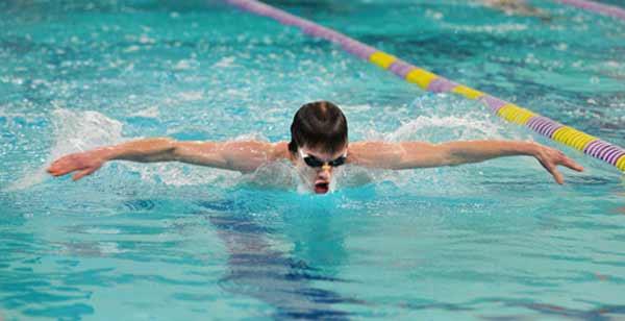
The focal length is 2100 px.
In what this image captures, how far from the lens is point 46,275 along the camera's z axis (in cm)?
641

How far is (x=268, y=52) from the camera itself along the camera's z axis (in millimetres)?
16500

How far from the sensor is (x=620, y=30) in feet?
63.0

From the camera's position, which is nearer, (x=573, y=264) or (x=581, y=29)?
(x=573, y=264)

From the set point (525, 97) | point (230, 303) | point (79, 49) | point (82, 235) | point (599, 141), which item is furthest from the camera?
point (79, 49)

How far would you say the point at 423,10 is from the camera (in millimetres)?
21187

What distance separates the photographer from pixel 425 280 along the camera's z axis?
636cm

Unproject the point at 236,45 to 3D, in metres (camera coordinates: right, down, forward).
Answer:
(-0.61, -0.94, 17.11)

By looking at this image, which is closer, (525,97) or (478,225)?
(478,225)

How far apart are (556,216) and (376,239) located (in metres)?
0.96

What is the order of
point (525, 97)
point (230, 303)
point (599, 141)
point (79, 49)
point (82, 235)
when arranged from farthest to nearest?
point (79, 49) → point (525, 97) → point (599, 141) → point (82, 235) → point (230, 303)

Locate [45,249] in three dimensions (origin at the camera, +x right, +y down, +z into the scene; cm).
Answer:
(-88, 29, 696)

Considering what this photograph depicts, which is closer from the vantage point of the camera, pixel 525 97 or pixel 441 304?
pixel 441 304

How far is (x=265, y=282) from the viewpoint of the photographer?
6234 mm

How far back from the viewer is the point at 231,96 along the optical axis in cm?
1298

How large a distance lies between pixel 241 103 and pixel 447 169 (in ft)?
11.0

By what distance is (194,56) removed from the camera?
52.3 feet

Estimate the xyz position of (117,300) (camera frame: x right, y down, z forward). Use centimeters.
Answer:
(-56, 40, 598)

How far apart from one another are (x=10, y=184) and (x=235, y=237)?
173 centimetres

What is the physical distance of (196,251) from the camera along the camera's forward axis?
6.93 meters

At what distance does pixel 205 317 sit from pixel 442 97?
745 centimetres

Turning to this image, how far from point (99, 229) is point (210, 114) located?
4.40 metres

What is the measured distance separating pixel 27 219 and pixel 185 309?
1.99 m
